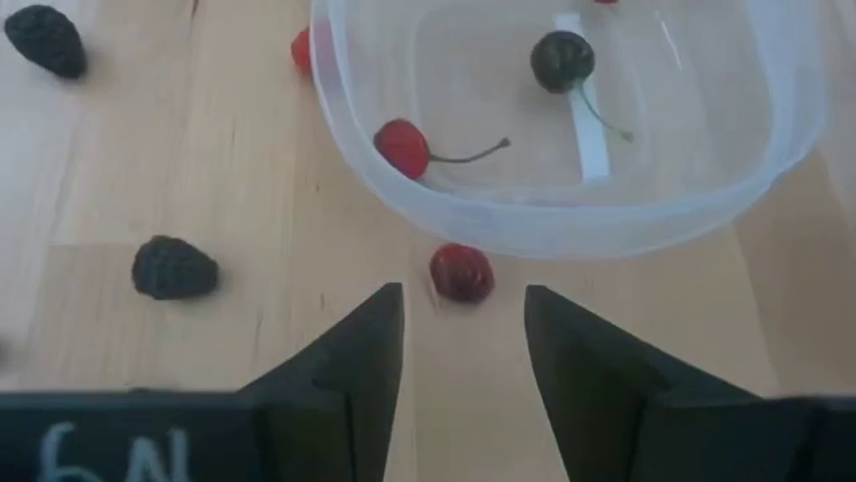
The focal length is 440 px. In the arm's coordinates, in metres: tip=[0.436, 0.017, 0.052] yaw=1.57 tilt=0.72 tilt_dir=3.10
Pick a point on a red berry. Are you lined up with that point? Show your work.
Red berry: pixel (462, 272)
Where the gripper would land if it went straight down: (452, 344)
Offset right in the image ≈ 0.003 m
Offset up in the image ≈ 0.024 m
Image right, in the arm's axes = (cos(yaw), sin(yaw)) = (cos(1.57), sin(1.57)) = (0.001, 1.000)
Image up, in the arm's axes = (-sin(yaw), cos(yaw)) = (-1.000, 0.001)
Move = offset right × image right + offset up × image up = 0.003 × (0.001, 1.000) + 0.024 × (-1.000, 0.001) = (-0.024, 0.003) m
New position = tip + move = (0.436, 0.017) + (-0.024, 0.003) = (0.412, 0.020) m
Length of the move = √((-0.024)² + 0.003²) = 0.024 m
Lined up (within 0.02 m)? 0.024 ≥ 0.02, so no
